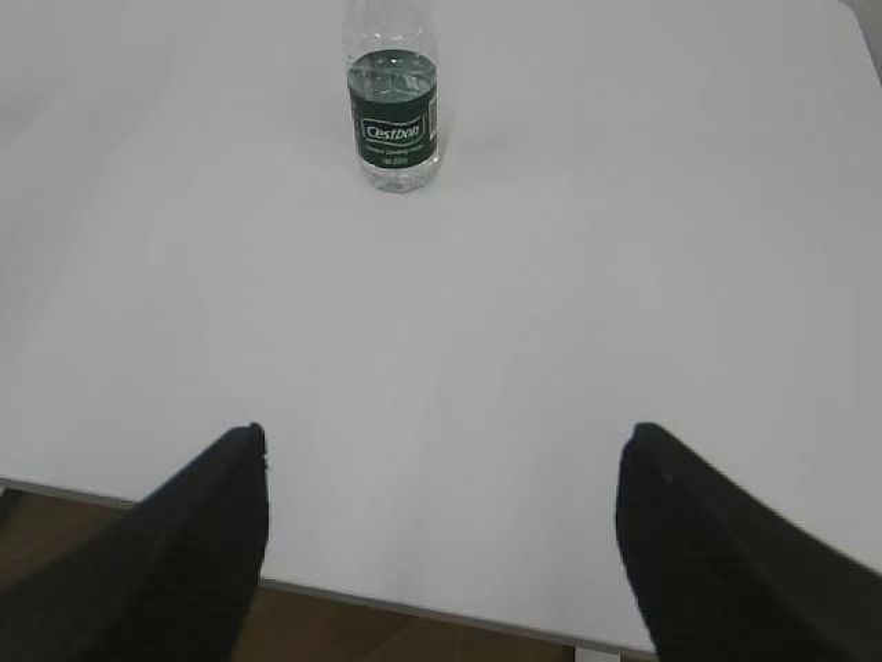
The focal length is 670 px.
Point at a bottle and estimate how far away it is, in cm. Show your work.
Location: (392, 105)
Endpoints: (349, 98), (437, 92)
Span in pixels = √((437 − 349)² + (98 − 92)²) = 88 px
Physical span ≈ 5.7 cm
Depth = focal length × physical span ÷ span in pixels = 670 × 5.7 ÷ 88 = 43.4 cm
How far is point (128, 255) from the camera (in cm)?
44.8
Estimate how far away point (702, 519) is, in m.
0.09
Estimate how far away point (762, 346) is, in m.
0.40
